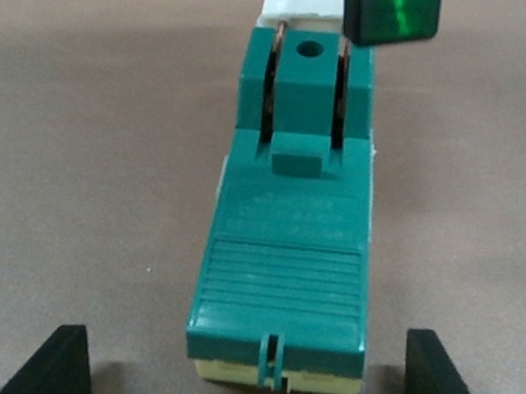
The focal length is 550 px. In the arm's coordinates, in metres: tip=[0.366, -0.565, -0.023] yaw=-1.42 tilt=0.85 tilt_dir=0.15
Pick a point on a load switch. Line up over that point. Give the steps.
Load switch: pixel (285, 219)
Spot straight below the gripper: (246, 361)
Offset right in the picture ≈ 0.013 m
Offset up in the picture ≈ 0.023 m
Picture right, in the arm's axes = (cos(yaw), sin(yaw)) = (cos(-1.42), sin(-1.42)) = (0.150, -0.989)
Picture up, in the arm's axes = (-sin(yaw), cos(yaw)) = (0.989, 0.150)
Move = offset right × picture right + offset up × picture up = 0.013 × (0.150, -0.989) + 0.023 × (0.989, 0.150) = (0.025, -0.009) m
Goal = tip + move = (0.366, -0.565) + (0.025, -0.009) = (0.391, -0.574) m
Length of the move = √(0.025² + (-0.009)²) = 0.027 m
Already lined up (within 0.02 m)? 0.027 ≥ 0.02, so no
